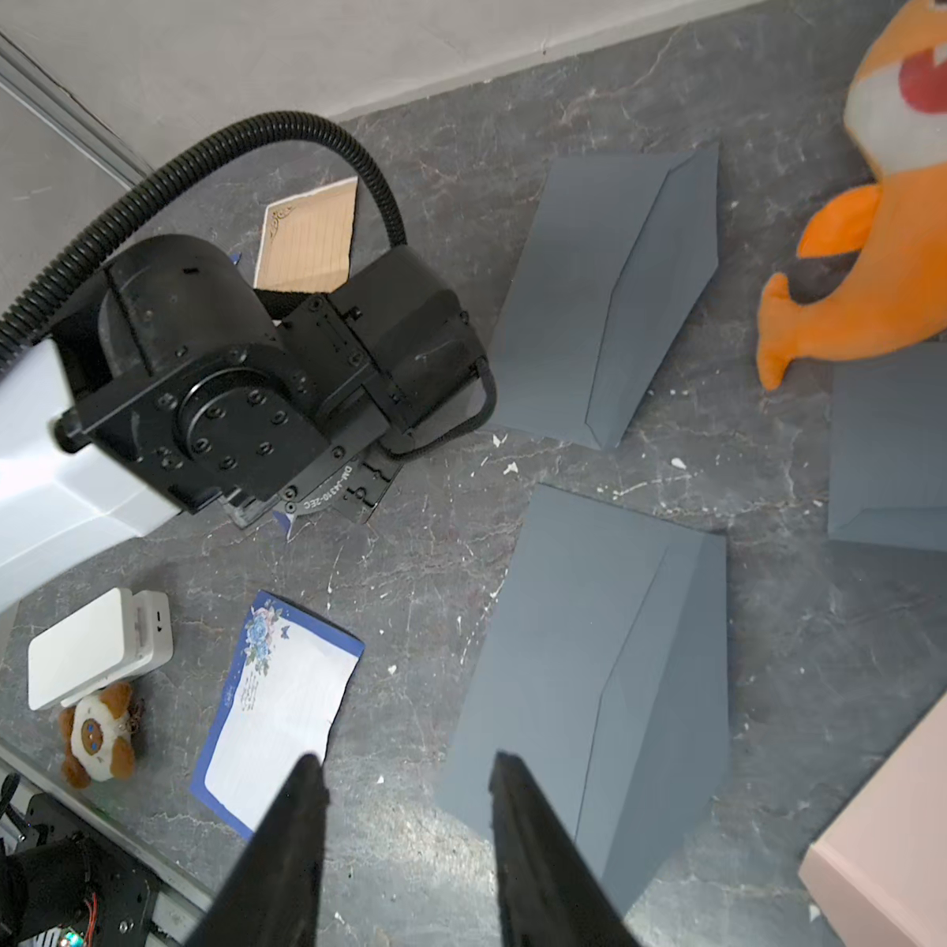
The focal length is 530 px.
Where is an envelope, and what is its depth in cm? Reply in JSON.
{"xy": [619, 254], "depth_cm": 40.0}
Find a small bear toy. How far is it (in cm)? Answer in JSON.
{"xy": [98, 724], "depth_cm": 48.5}
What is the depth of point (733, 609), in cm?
31.3
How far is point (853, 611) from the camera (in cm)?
28.8
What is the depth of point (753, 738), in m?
0.294
